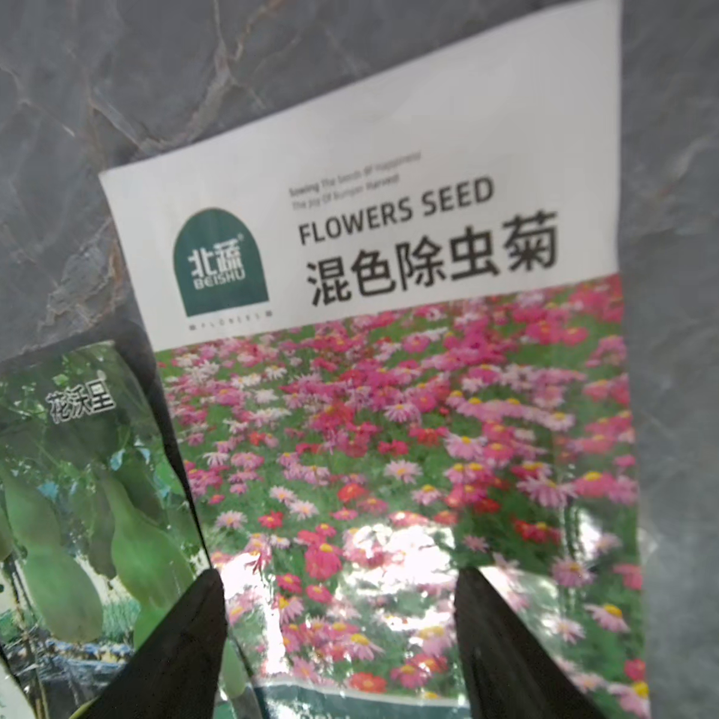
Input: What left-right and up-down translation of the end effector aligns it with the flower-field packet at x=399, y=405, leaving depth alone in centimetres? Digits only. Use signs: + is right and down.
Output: (1.3, -3.5)
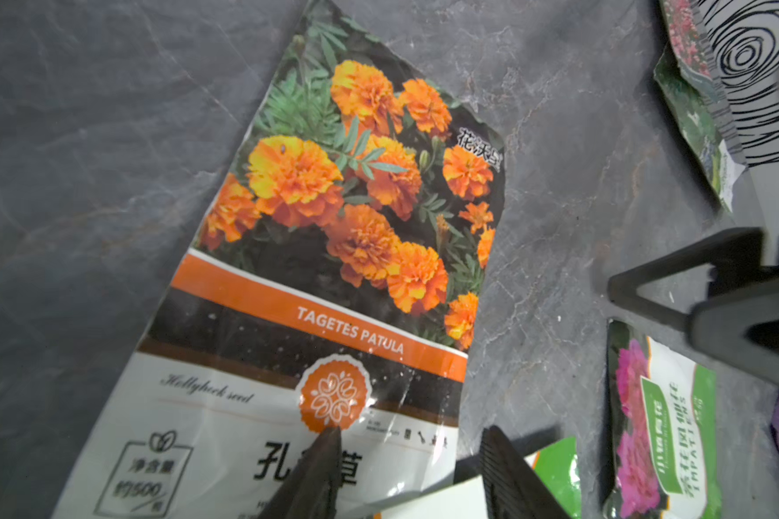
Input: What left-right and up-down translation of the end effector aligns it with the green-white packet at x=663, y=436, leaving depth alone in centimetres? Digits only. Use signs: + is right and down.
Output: (16.4, 8.8)
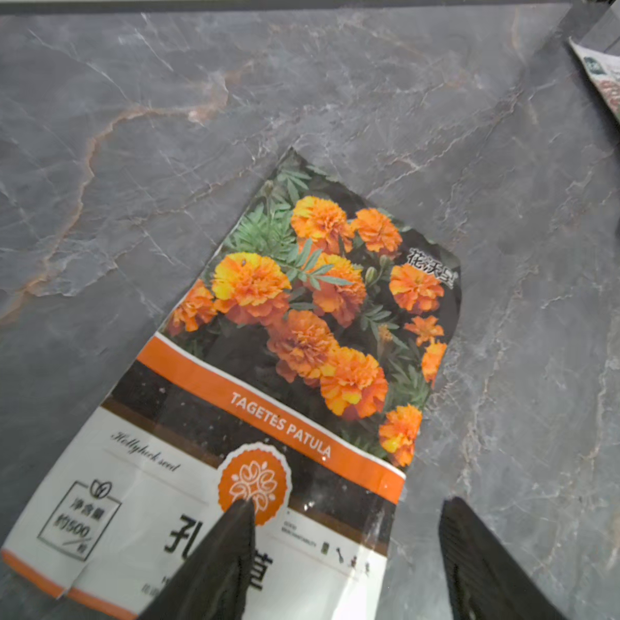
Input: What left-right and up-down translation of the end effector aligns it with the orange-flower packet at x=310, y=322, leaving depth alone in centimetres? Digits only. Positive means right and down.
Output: (-1.5, -1.8)
